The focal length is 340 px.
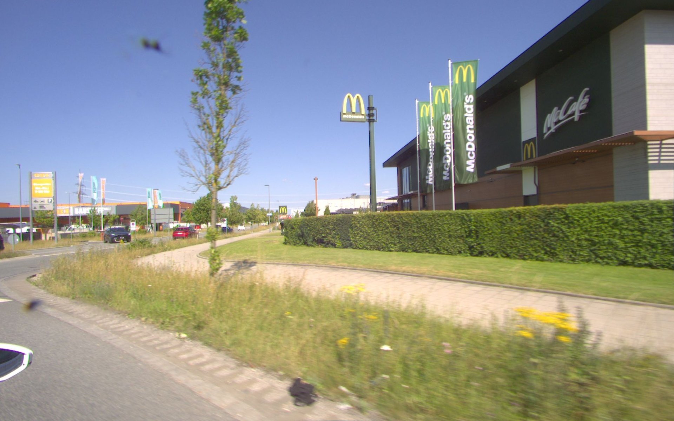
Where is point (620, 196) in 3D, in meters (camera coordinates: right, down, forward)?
(11.72, -0.80, 14.25)

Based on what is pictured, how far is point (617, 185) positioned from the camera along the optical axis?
47.1 feet

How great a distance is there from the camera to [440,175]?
23040 millimetres

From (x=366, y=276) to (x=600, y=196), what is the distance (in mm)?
12925

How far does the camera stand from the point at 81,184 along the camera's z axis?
5195cm

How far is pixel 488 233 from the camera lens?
454 inches

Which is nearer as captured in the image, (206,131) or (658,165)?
(206,131)

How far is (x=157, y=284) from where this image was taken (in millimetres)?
7336

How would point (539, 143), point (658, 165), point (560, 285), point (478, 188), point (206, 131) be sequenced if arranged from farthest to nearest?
point (478, 188), point (539, 143), point (658, 165), point (560, 285), point (206, 131)

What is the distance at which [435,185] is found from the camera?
2315 centimetres

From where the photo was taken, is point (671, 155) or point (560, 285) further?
point (671, 155)

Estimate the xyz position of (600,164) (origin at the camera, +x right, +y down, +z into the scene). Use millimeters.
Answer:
(11605, -2241, 15221)

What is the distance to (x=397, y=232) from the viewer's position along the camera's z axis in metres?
14.1

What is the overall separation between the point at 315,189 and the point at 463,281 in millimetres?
29064

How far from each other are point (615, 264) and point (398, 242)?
6.97 m

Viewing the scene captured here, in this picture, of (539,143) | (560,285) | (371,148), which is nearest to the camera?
(560,285)

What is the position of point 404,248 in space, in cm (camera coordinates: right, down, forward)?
(271, 124, 1391)

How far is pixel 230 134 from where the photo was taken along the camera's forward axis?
6.85 metres

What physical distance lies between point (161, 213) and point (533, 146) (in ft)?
189

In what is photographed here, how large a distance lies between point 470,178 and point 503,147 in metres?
5.11

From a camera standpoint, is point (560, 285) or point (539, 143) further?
point (539, 143)

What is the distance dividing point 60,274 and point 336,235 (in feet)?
34.7

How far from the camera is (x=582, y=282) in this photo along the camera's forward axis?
23.6ft
